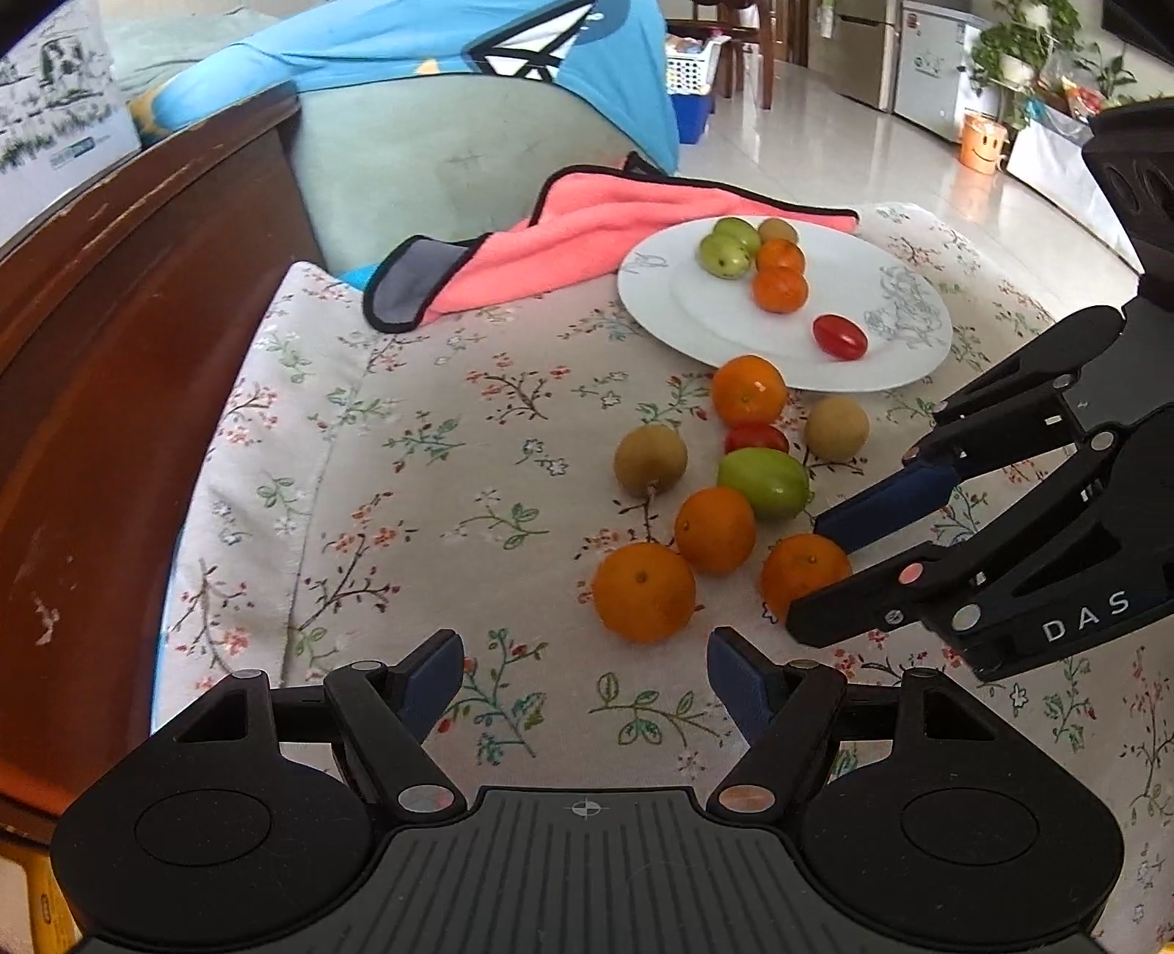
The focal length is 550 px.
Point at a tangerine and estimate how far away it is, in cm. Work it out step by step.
Position in the image: (646, 588)
Opposite edges: (592, 592), (695, 592)
Span in pixels = 695 − 592 = 103 px
Physical span ≈ 3.3 cm
Distance from the camera = focal length × physical span / span in pixels = 550 × 3.3 / 103 = 17.6 cm
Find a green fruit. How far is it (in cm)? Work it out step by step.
Position in the image: (764, 475)
Opposite edges: (733, 451), (802, 510)
Span in pixels = √((802 − 733)² + (510 − 451)²) = 91 px
Physical span ≈ 3.4 cm
Distance from the camera = focal length × physical span / span in pixels = 550 × 3.4 / 91 = 20.5 cm
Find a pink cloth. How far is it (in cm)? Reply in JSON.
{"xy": [588, 220], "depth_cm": 32.7}
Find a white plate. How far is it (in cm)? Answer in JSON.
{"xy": [703, 316], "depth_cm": 28.9}
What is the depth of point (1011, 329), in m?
0.29
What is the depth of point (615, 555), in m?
0.18
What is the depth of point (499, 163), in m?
0.37
